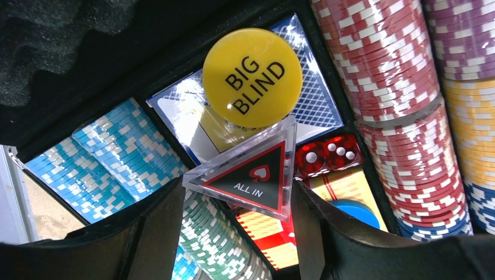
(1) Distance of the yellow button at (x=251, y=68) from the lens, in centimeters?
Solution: ~12.1cm
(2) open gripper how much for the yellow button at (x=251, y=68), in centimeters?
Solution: ~4.9cm
